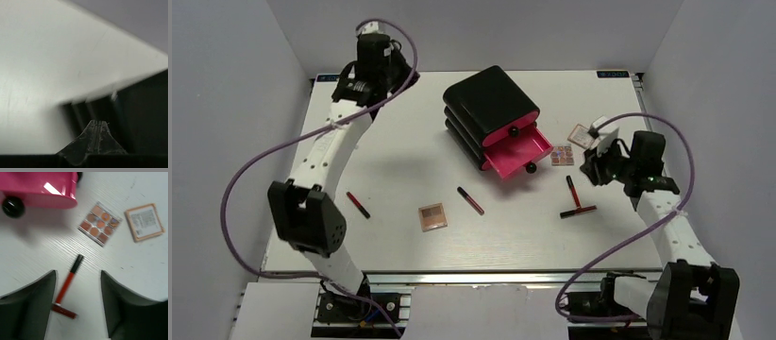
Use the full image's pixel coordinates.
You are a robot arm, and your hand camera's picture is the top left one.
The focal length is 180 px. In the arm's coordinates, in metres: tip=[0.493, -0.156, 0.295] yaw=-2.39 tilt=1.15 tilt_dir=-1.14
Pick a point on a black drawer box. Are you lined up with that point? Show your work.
Black drawer box: pixel (154, 112)
Where the gripper would land if lowered vertically: (26, 129)
Gap right in the picture: about 0.176 m
Gap up in the picture: about 0.031 m
Picture right, in the arm's axes = (cos(yaw), sin(yaw)) = (cos(-2.39), sin(-2.39)) = (-0.731, -0.683)
Picture up, in the arm's axes = (-sin(yaw), cos(yaw)) = (0.683, -0.731)
Move = gap right * picture right + gap up * picture up = 0.176 * (-0.731, -0.683) + 0.031 * (0.683, -0.731) = (-0.107, -0.143) m
New position = tip + move = (0.493, -0.156) + (-0.107, -0.143) = (0.386, -0.299) m
Length of the move = sqrt((-0.107)^2 + (-0.143)^2) = 0.179 m
Lined up (within 0.02 m)? 0.179 >= 0.02, so no
